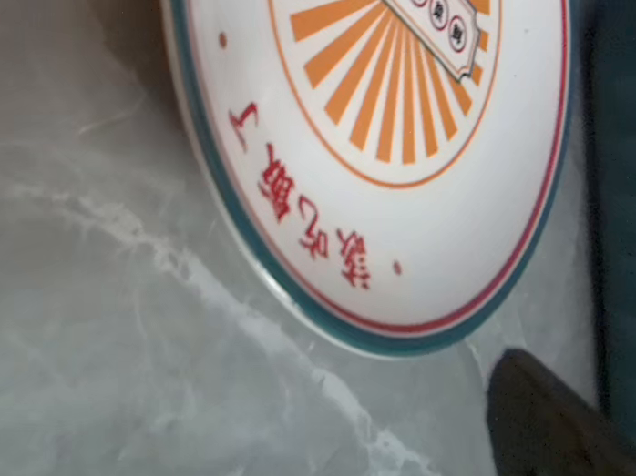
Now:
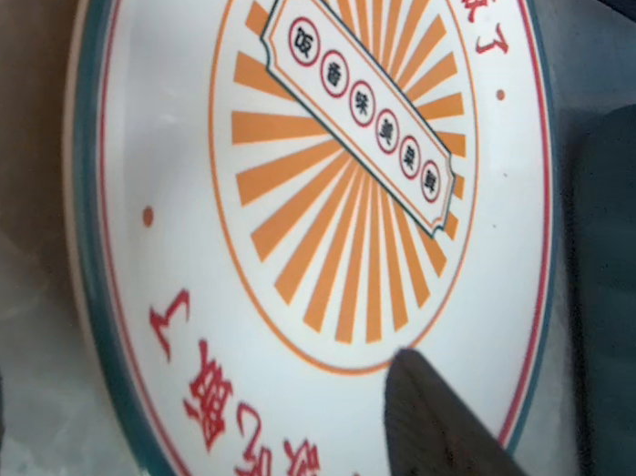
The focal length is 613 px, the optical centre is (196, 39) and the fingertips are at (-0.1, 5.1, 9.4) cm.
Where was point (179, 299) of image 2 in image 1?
[249, 110]
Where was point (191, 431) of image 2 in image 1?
[267, 208]
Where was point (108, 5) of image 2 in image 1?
out of view
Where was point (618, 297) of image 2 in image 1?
[630, 141]
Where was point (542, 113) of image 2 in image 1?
out of view
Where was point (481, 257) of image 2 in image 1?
[503, 102]
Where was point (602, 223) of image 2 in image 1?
[617, 79]
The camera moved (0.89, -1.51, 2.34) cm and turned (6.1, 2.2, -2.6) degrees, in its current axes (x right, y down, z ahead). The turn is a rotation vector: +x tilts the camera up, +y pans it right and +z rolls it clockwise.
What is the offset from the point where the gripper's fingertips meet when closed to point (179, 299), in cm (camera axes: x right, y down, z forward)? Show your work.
Match in image 1: (249, 110)
Lens distortion: small, but non-square pixels can throw off triangulation
Depth ~ 11.3 cm
Right of the camera ~ -0.3 cm
Down from the camera ~ 4.5 cm
Offset = (right, down, depth) - fingertips = (-0.3, 4.5, 11.3) - (-0.1, 5.1, 9.4) = (-0.2, -0.6, 1.9) cm
Would closing now pinch that exact spot? no
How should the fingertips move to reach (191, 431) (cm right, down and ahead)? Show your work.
Match in image 1: (267, 208)
Lens distortion: small
Corrected for the turn = (267, 208) rotated by (-6.1, -2.2, 2.6) degrees = (236, 283)
Parallax in y = 283 - 431 = -148 px
Pixels from centre = 283 - 39 = 244 px
Depth = (focal length * move down - pixels from centre * move ahead) / parallax = (613 * (-1.51) - 244 * 2.34) / (-148) = (-925.63 - 570.96) / (-148) = -1496.59 / (-148) = 10.1 cm
Right of the camera ~ -0.1 cm
Down from the camera ~ 6.1 cm
Offset = (right, down, depth) - fingertips = (-0.1, 6.1, 10.1) - (-0.1, 5.1, 9.4) = (0.0, 1.0, 0.7) cm
Would closing now pinch that exact spot? maybe
